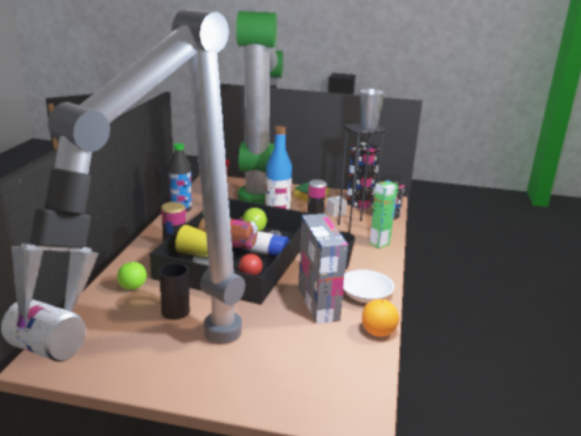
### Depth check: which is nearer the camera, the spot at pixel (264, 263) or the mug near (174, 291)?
mug near (174, 291)

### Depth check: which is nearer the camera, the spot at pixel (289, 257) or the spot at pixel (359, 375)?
spot at pixel (359, 375)

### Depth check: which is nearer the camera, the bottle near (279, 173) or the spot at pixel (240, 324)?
spot at pixel (240, 324)

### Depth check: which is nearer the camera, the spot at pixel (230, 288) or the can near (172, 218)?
spot at pixel (230, 288)

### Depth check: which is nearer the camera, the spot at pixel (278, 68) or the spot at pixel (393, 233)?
spot at pixel (393, 233)

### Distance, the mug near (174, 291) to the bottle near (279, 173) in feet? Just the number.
1.8

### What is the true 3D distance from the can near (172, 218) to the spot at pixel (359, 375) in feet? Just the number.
2.2

